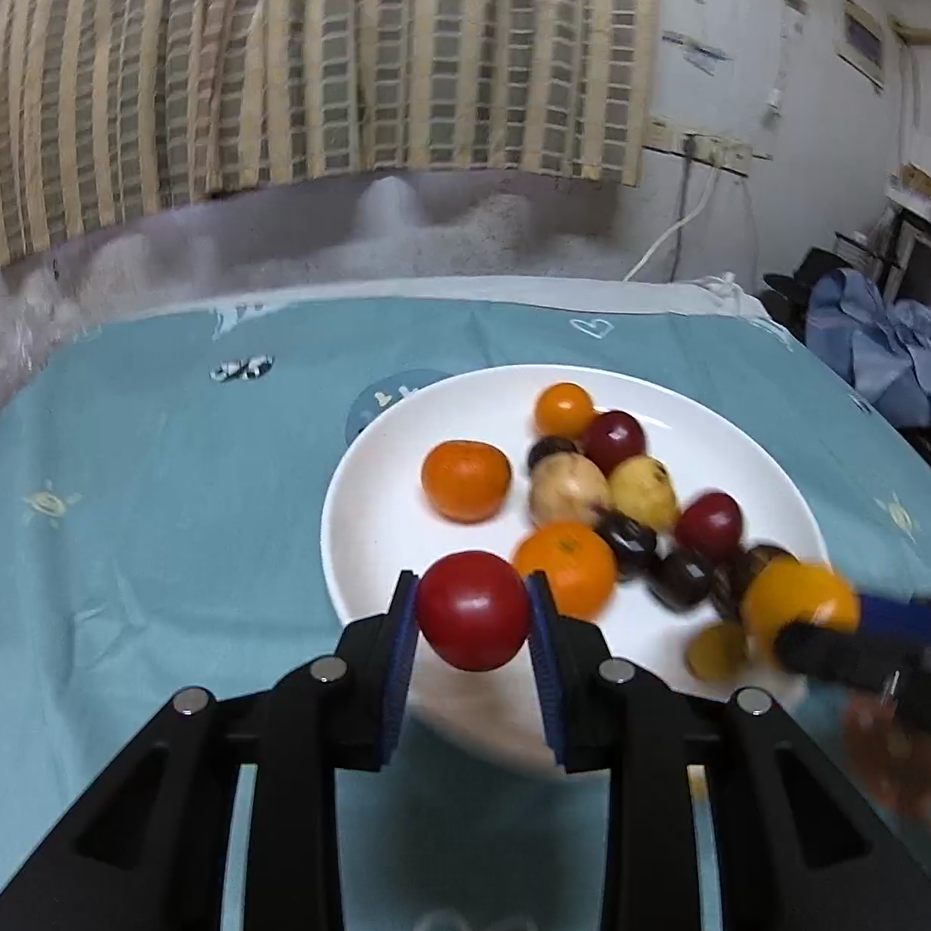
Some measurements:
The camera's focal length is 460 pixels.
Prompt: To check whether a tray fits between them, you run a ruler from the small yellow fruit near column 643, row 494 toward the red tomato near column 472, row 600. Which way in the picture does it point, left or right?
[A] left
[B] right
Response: [A]

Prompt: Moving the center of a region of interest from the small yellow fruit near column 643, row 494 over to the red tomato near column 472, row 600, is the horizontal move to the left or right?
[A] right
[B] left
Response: [B]

